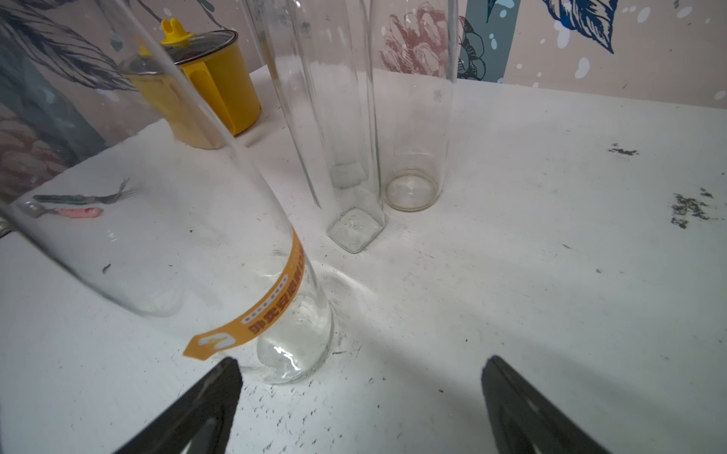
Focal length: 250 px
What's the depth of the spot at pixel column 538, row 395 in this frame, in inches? Roughly 2.9in.
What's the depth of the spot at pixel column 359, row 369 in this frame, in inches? Roughly 7.7in.
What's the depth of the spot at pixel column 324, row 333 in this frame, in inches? Roughly 8.1in.
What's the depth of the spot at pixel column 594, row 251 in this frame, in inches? Roughly 9.2in.
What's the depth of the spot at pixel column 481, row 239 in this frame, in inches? Roughly 10.1in.
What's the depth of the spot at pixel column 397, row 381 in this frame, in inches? Roughly 7.4in.
